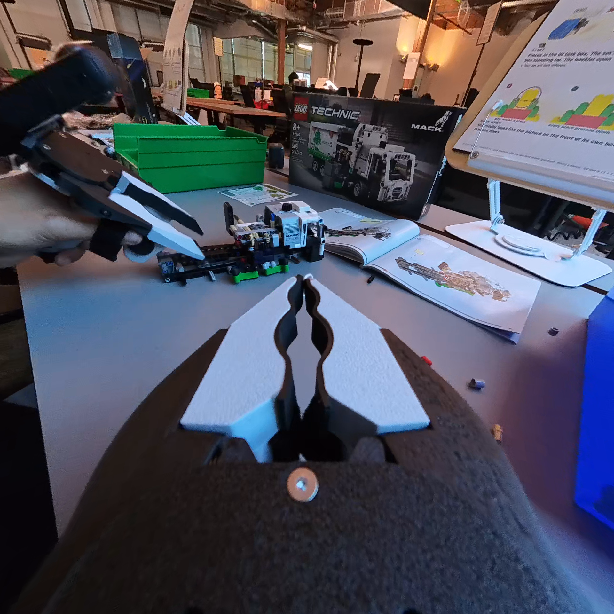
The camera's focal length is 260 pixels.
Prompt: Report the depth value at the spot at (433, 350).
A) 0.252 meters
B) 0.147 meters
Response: A

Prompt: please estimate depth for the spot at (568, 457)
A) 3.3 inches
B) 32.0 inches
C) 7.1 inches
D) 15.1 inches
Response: C

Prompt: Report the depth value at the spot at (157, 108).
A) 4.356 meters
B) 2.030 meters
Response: A

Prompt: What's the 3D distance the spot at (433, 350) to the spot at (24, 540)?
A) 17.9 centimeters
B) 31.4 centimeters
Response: B

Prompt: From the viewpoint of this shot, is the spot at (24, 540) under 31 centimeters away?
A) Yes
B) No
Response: A

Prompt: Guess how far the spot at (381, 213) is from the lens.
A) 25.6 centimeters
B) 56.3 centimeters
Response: B

